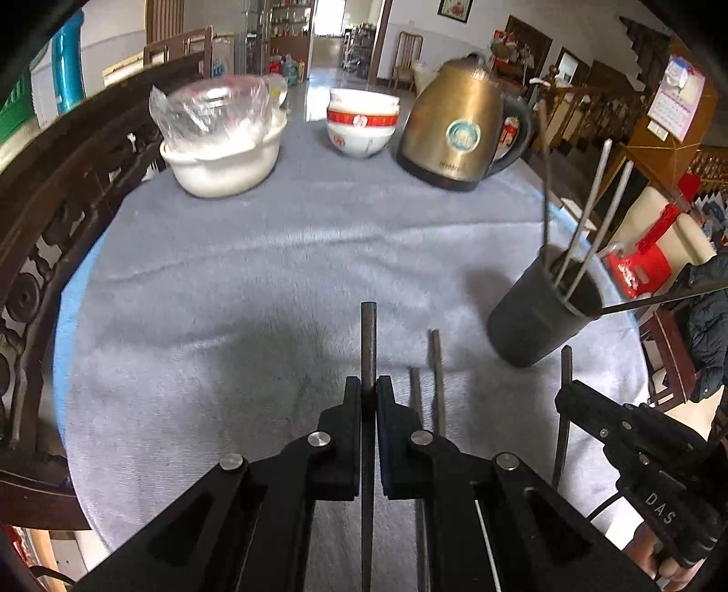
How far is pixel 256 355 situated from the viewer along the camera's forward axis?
0.220 meters

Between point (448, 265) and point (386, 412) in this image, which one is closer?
point (386, 412)

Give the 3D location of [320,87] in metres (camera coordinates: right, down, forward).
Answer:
(-0.562, -2.933, 2.724)

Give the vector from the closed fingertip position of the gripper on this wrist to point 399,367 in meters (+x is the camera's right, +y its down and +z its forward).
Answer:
(0.031, 0.011, 0.104)

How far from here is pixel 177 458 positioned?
16.2 centimetres

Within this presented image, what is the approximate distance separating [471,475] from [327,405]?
0.517 ft

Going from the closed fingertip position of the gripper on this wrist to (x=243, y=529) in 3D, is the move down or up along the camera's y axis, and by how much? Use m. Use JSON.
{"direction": "down", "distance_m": 0.020}

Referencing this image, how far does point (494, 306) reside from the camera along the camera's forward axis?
0.289 m

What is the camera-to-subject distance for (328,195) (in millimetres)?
351

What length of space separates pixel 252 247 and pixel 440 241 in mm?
224

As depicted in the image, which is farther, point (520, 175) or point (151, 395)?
point (520, 175)

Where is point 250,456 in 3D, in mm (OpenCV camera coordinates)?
(-84, 107, 177)

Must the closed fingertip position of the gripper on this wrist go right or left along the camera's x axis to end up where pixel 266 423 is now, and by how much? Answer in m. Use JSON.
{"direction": "left", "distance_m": 0.074}

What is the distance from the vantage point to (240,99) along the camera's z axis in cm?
22.7

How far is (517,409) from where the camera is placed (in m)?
0.225

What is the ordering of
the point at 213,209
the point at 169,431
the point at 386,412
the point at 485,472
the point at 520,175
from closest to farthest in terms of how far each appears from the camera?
the point at 485,472, the point at 386,412, the point at 169,431, the point at 213,209, the point at 520,175

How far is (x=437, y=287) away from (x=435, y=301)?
0.064 ft

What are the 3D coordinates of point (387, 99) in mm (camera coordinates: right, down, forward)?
(38, -340, 349)

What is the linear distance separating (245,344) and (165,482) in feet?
0.466

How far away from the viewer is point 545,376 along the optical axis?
247 mm

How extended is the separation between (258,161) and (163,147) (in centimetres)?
14.1

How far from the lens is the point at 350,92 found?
13.54 inches

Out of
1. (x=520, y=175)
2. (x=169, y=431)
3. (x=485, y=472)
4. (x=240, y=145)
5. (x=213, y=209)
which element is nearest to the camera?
(x=485, y=472)

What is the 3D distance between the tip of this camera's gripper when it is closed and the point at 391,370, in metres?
0.105

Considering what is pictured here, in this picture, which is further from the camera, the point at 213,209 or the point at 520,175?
the point at 520,175

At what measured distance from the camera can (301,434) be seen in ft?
0.633

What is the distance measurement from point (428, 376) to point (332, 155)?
0.391 m
